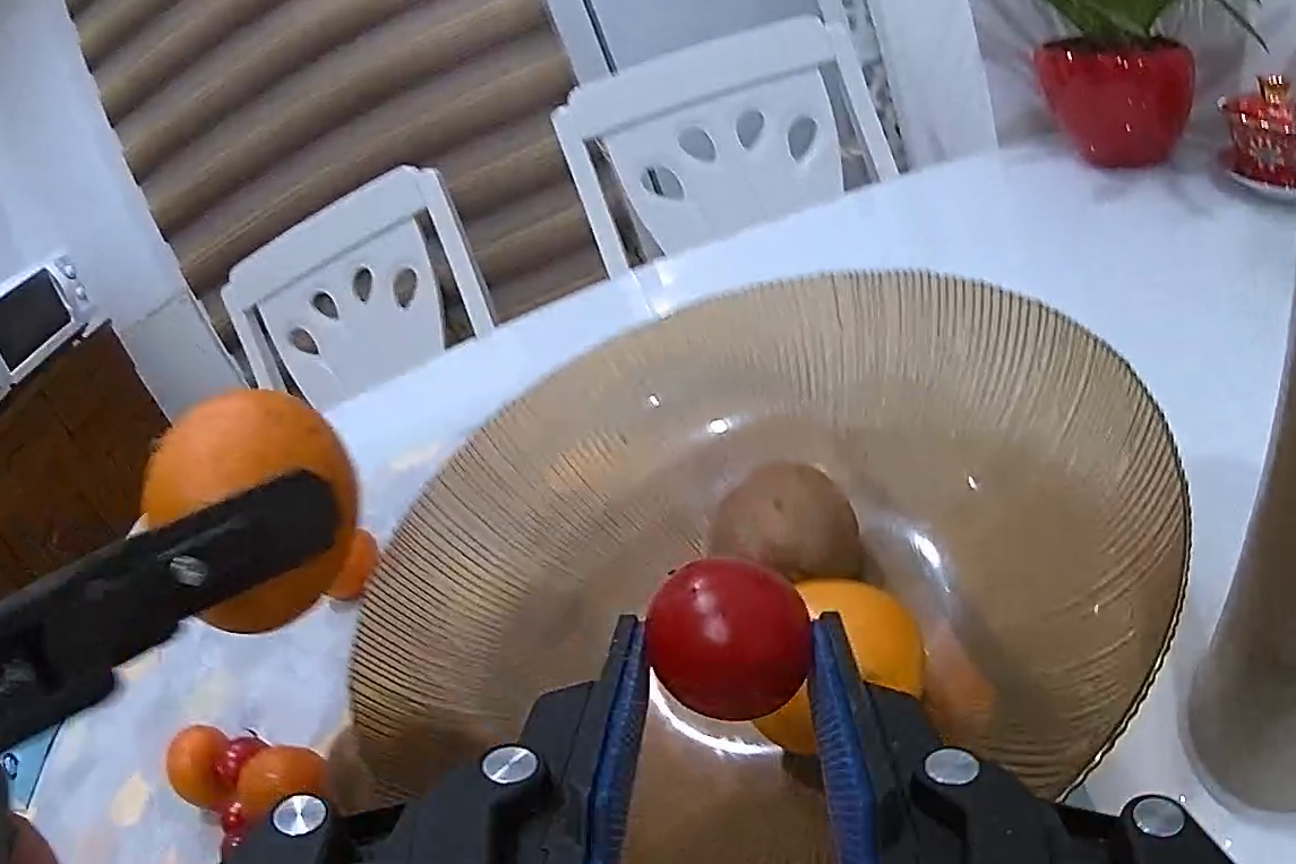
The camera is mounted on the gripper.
Q: After turning the image 90 degrees clockwise, is the big orange seen at x=238, y=441 above or below the kiwi?
A: Above.
Q: If the big orange seen at x=238, y=441 drifted to the left in the image and the kiwi didn't move, would the two get closer horizontally?
A: No.
Q: If the gripper always grabs whichever remaining object is closest to the camera, would it grab the big orange seen at x=238, y=441 earlier than the smaller orange seen at x=281, y=773?
A: Yes.
Q: If the photo is cropped starting at the upper edge, would the smaller orange seen at x=281, y=773 be removed before the big orange seen at x=238, y=441?
A: No.
Q: Relative to the kiwi, does the big orange seen at x=238, y=441 belong to the foreground or the background of the shot?
A: The foreground.
Q: Reading the picture like a line of English text, which of the red tomato seen at x=728, y=640 or the smaller orange seen at x=281, y=773 would you reach first?
A: The smaller orange.
